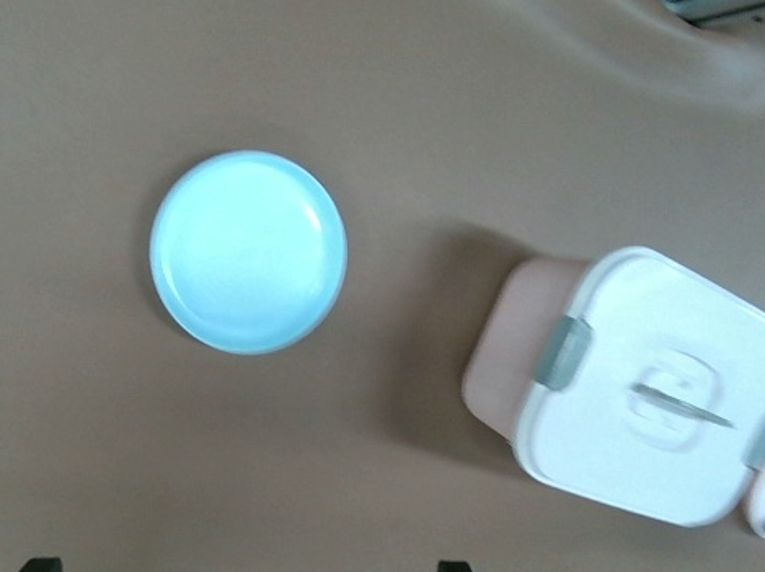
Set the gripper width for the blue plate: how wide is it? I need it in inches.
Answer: 7.4 inches
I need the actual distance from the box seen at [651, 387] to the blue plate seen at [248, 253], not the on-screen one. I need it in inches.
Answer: 16.2 inches
